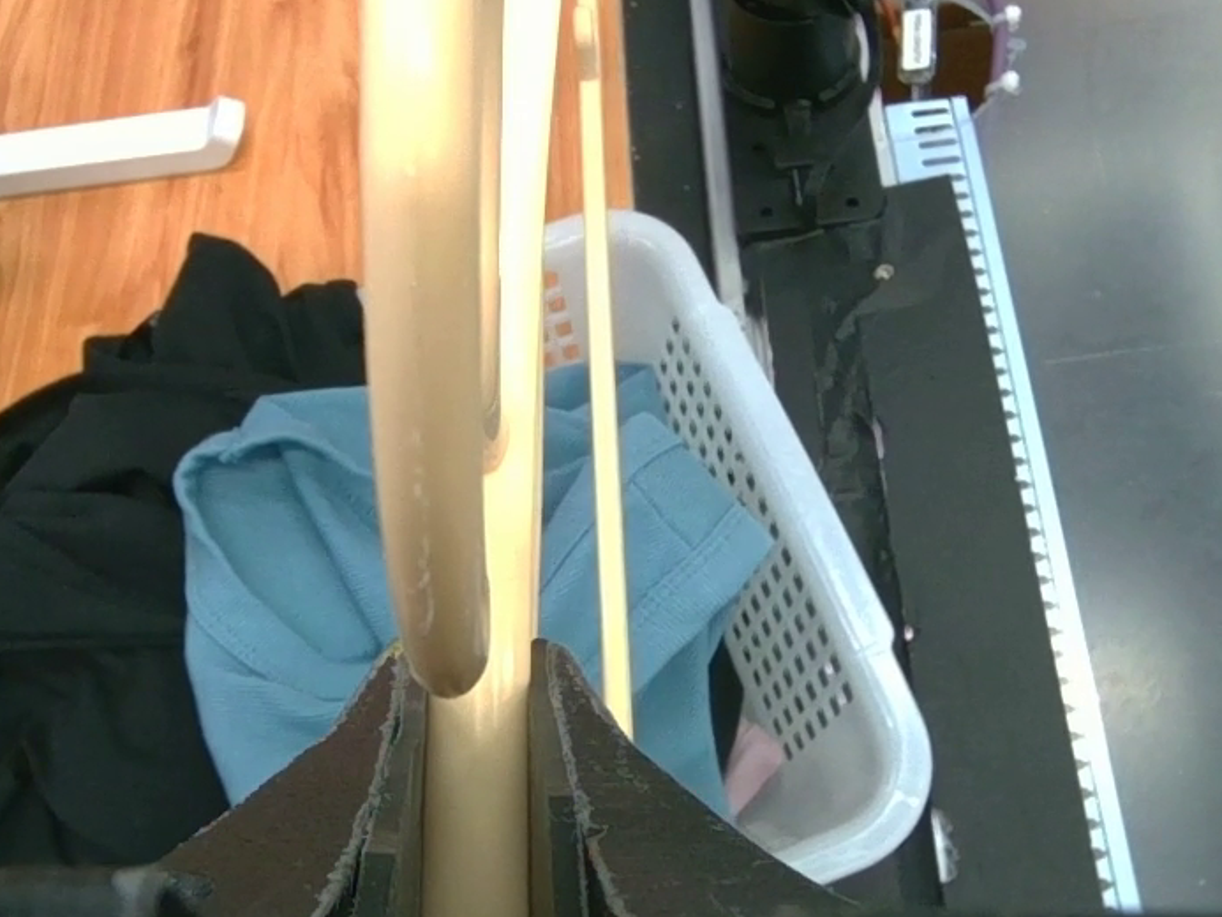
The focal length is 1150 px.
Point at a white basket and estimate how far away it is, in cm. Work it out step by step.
Location: (827, 819)
Endpoints: (701, 270), (856, 869)
Apparent size = √((856 − 701)² + (869 − 270)²) = 619 px
Real size ≈ 22.2 cm
Distance from the camera = focal length × real size / apparent size = 1150 × 22.2 / 619 = 41.2 cm
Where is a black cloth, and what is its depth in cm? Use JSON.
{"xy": [20, 739], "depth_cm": 38.3}
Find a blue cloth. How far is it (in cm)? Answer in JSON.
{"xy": [295, 630], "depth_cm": 36.6}
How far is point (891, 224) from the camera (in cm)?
54.4
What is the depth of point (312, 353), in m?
0.440
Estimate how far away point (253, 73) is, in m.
0.676
